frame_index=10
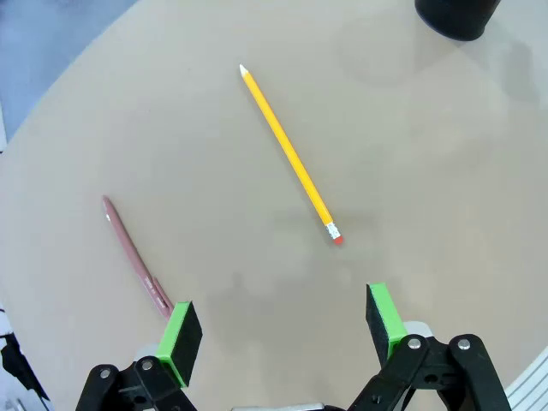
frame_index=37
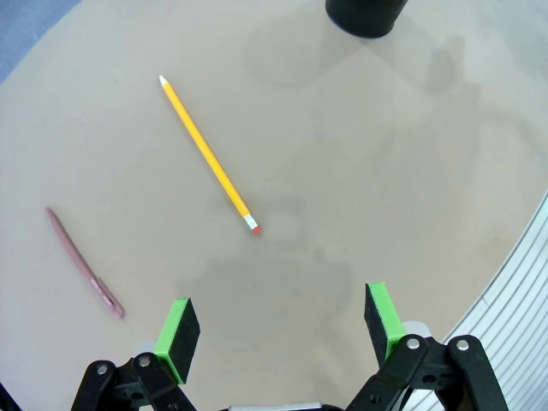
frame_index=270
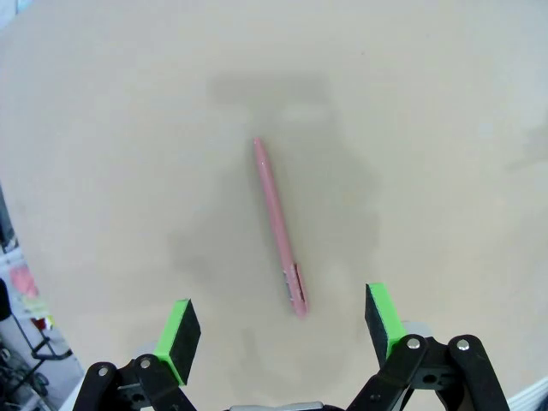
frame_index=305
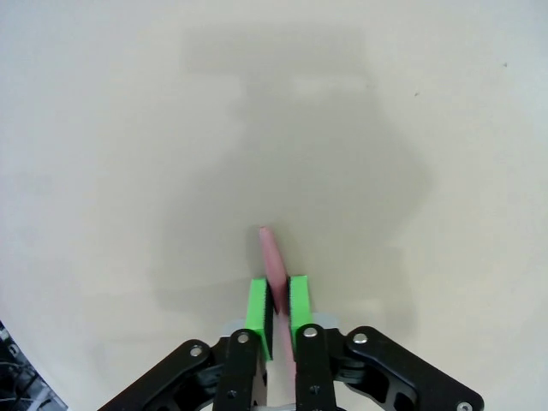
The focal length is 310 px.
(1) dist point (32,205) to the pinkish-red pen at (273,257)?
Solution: Around 15 centimetres, point to point.
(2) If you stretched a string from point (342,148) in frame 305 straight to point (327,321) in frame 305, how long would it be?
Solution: Close to 7 centimetres.
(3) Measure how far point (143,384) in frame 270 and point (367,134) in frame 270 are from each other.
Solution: Straight line: 20 centimetres.
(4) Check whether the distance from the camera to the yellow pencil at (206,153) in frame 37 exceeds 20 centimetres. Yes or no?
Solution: Yes.
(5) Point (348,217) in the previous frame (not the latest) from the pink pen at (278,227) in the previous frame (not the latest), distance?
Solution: ~5 centimetres
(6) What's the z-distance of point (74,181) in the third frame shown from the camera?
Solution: It's 22 centimetres away.
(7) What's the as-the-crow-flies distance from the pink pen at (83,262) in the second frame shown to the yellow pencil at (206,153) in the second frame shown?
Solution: approx 17 centimetres
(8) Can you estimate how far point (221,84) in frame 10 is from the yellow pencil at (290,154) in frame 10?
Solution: Approximately 10 centimetres.
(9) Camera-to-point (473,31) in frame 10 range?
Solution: 22 centimetres, roughly.
